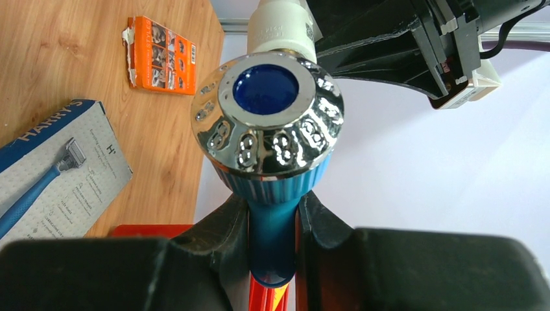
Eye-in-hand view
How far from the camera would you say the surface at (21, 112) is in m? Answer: 0.259 m
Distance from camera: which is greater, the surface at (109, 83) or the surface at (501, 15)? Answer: the surface at (109, 83)
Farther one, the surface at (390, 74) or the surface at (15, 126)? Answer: the surface at (15, 126)
